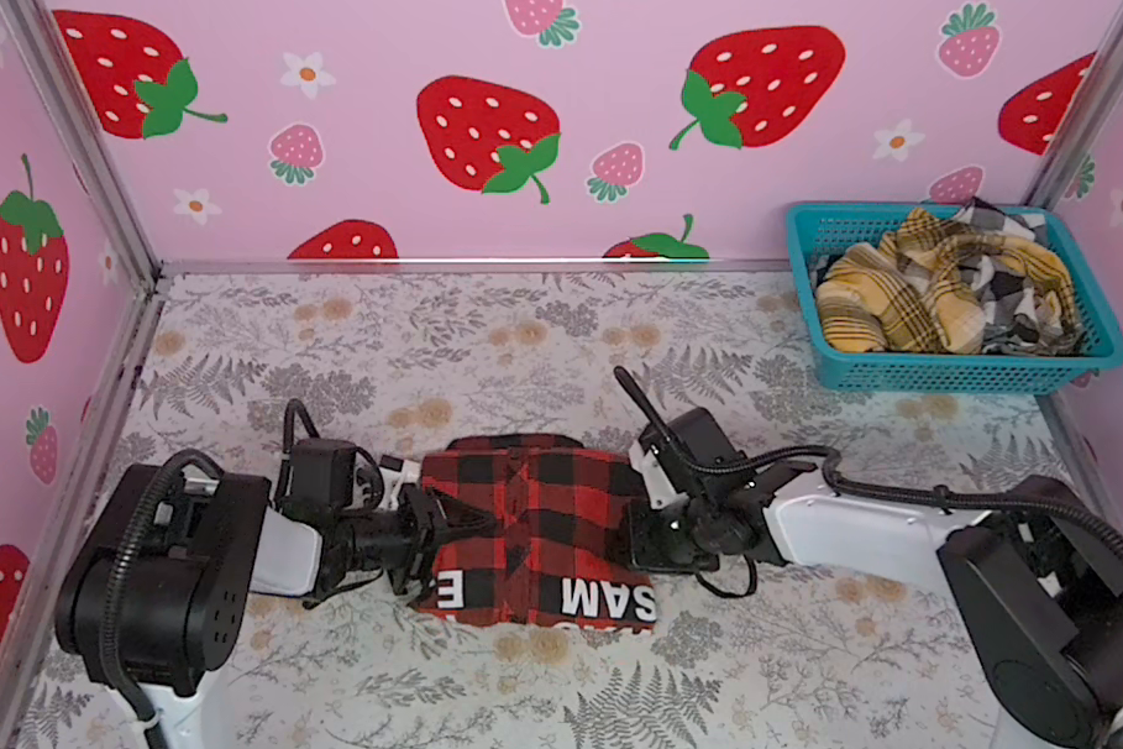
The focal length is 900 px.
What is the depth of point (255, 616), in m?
0.924
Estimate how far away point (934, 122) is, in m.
1.110
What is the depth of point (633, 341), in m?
1.155
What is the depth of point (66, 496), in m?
1.065
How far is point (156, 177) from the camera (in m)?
1.151
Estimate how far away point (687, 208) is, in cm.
119.8
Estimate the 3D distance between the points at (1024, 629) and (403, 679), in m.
0.580
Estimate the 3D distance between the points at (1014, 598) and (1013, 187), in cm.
84.5
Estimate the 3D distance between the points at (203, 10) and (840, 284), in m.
0.782
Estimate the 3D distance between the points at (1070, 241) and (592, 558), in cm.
73.6
